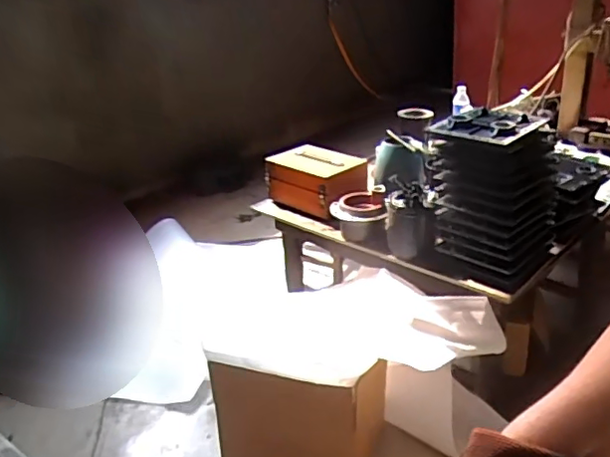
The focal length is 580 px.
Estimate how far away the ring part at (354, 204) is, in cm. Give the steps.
Endpoints: (329, 207), (386, 207)
Actual size ≈ 15.7 cm
Size in the image = 386 − 329 = 57 px
Depth = focal length × actual size / size in the image = 580 × 15.7 / 57 = 159.8 cm
